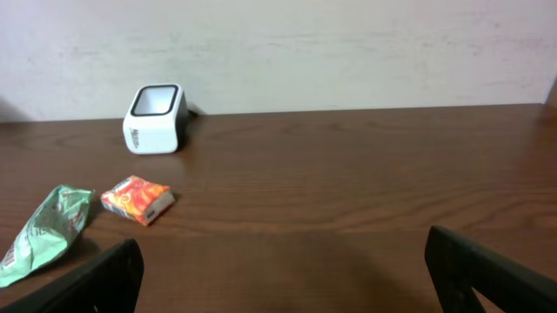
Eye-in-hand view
After going 10 centimeters forward, am I still short of the green packet?
Yes
Does the green packet lie on the left-hand or right-hand side of the gripper?
Pretty sure it's left.
